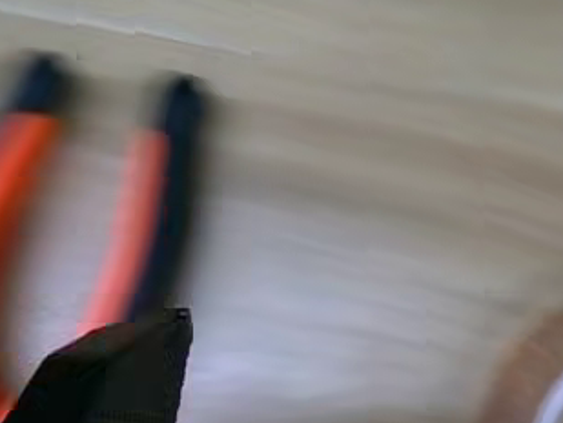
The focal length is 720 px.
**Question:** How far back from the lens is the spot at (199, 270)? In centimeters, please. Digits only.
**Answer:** 18.4

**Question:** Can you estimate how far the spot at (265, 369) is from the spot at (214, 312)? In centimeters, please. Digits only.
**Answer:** 1.9

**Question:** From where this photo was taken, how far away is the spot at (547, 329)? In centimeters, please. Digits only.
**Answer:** 17.5

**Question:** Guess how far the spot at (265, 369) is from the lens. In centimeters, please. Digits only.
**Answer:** 17.6

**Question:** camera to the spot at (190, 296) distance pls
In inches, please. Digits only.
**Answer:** 7.2

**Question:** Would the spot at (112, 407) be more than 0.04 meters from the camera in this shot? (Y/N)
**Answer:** Y

